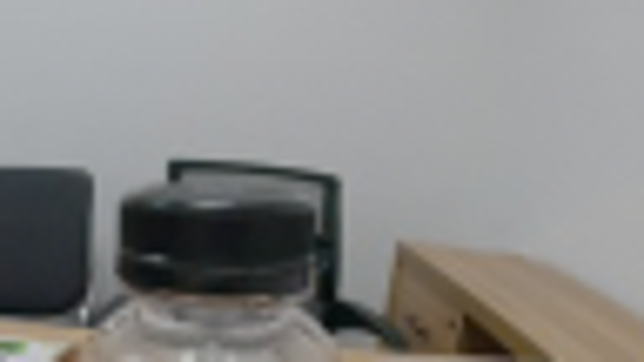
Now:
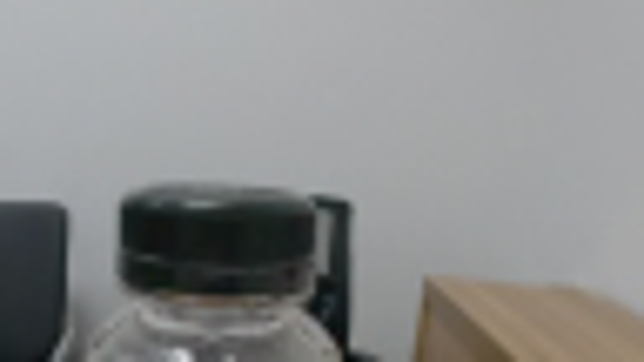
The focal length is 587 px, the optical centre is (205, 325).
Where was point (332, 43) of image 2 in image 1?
[320, 41]
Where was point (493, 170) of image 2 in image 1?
[451, 155]
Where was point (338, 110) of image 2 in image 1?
[323, 99]
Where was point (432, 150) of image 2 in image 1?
[400, 136]
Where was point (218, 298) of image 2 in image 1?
moved
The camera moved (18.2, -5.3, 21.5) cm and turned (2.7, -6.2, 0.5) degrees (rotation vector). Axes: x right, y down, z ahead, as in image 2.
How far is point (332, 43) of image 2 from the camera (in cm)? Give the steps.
Match in image 1: (320, 41)
Lens distortion: too large to triangulate
Depth ≈ 135.4 cm
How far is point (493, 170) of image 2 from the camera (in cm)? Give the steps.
Match in image 1: (451, 155)
Lens distortion: too large to triangulate
Depth ≈ 142.3 cm
